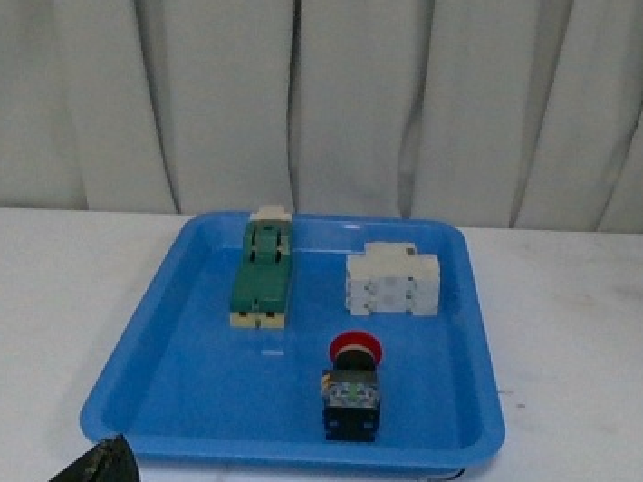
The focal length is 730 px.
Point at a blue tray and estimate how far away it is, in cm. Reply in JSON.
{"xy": [200, 390], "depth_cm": 51.7}
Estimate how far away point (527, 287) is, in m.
0.655
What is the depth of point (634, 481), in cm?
45.3
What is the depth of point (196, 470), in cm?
45.2
